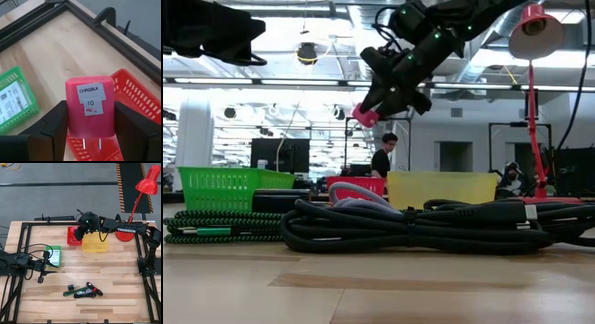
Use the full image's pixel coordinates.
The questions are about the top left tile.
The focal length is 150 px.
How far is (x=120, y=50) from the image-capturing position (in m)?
0.343

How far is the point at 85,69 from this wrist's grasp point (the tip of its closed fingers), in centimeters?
24.2

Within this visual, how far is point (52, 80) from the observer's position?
35.0cm

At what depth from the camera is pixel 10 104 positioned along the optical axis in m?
0.300

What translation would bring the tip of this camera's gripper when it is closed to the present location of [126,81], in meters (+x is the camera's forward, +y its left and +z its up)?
(0.159, -0.076, 0.017)

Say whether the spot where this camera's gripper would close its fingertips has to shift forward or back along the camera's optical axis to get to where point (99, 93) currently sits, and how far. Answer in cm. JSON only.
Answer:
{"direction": "back", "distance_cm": 2.1}

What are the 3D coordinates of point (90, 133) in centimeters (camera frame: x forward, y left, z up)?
(9.3, -0.6, -3.4)

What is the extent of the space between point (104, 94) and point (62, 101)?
0.032m

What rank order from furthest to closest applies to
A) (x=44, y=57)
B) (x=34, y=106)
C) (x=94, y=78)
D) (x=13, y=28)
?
(x=13, y=28), (x=44, y=57), (x=34, y=106), (x=94, y=78)

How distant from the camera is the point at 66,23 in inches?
17.26

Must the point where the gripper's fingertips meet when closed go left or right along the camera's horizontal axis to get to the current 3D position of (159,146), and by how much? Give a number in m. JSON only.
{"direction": "right", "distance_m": 0.021}

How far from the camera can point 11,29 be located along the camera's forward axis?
463mm

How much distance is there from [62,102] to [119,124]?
40 millimetres

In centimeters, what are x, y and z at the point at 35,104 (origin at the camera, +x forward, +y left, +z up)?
(27.6, 8.6, -4.6)

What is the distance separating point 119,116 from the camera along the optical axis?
88 millimetres

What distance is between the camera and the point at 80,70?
348 mm

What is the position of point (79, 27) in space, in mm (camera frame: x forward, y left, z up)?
(420, 2, 154)

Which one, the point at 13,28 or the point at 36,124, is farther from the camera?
the point at 13,28

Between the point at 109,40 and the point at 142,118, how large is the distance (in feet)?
1.019

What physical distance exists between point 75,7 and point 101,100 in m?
0.430

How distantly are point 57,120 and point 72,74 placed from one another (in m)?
0.276

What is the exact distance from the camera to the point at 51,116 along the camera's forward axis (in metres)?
0.078

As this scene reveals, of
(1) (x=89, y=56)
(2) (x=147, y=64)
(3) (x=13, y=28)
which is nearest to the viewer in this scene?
(2) (x=147, y=64)

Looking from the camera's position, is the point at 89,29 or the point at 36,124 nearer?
the point at 36,124

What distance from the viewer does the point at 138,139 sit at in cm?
6.8

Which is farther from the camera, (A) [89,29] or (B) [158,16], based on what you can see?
(B) [158,16]

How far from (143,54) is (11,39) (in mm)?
375
